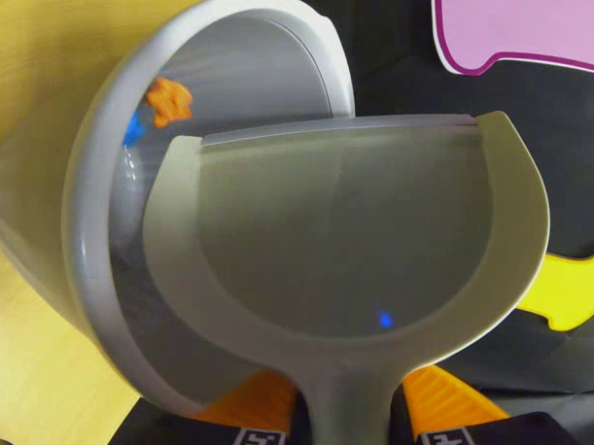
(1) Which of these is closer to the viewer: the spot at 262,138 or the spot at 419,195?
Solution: The spot at 419,195.
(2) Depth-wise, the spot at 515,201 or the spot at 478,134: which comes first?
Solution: The spot at 515,201.
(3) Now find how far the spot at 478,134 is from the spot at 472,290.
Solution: ~0.103 m.
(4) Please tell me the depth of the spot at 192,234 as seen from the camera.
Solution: ~0.171 m.
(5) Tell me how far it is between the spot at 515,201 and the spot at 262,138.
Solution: ~0.147 m.
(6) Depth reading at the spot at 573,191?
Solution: ~0.244 m.
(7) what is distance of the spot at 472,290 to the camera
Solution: ~0.130 m.
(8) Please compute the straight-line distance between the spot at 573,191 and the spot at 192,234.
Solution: ~0.375 m.
